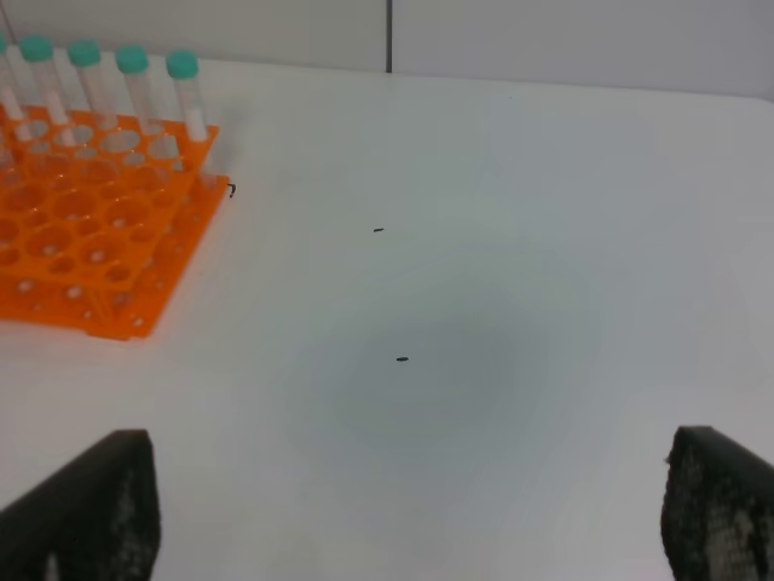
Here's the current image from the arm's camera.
how far is the rack @ 84,241 away from the gripper tips
Answer in centimetres. Just the number. 41.0
